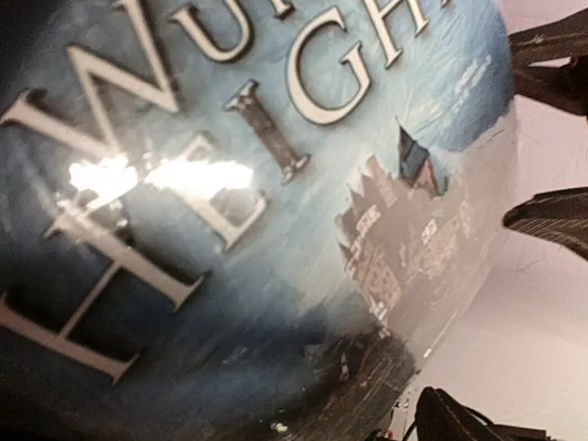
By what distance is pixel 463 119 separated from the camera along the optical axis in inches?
3.31

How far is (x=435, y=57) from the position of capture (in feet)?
0.227

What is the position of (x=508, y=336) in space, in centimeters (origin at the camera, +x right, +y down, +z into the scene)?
(25.8, 14.0, 38.7)

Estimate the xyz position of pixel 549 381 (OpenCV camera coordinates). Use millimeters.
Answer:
(324, 204, 371)

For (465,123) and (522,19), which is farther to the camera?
(522,19)

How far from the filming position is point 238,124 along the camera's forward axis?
0.169ft

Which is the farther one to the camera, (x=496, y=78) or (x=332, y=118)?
(x=496, y=78)

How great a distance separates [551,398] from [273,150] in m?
0.526

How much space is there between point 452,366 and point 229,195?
479 mm

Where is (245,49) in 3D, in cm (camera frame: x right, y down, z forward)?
(-0.7, -2.4, 4.8)

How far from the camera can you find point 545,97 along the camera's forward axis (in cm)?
11.7

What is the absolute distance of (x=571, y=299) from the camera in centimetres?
33.6

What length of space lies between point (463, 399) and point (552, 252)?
0.240 m

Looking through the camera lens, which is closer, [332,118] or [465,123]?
[332,118]

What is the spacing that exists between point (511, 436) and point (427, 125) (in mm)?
261

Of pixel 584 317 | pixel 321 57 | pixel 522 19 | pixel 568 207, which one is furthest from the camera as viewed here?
pixel 584 317

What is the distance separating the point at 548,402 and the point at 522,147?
0.333m

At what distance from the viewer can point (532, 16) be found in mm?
286

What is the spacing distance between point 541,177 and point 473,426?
345mm

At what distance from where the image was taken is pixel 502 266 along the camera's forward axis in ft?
1.217

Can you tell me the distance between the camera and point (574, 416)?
0.360 m

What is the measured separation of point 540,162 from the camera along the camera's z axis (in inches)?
12.67

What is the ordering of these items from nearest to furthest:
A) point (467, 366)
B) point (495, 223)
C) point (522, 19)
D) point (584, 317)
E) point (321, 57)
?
point (321, 57)
point (495, 223)
point (522, 19)
point (584, 317)
point (467, 366)
